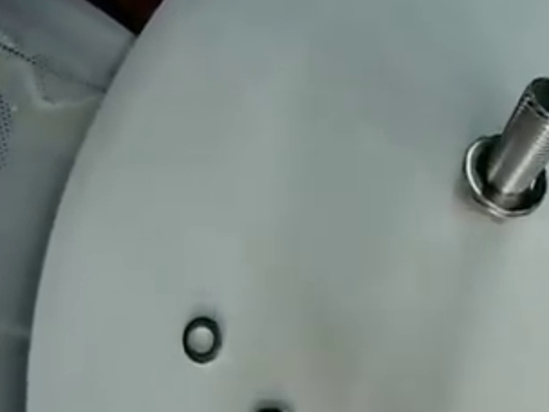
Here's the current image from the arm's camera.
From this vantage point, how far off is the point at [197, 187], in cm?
Looks like 18.1 cm.

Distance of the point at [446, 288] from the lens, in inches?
5.2 in.

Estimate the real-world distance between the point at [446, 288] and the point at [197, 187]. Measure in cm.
Straight line: 11.9 cm.

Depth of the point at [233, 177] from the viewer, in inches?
7.0 in from the camera.

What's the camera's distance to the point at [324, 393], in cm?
Somewhere near 12.9 cm.

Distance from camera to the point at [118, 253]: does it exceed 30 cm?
nope

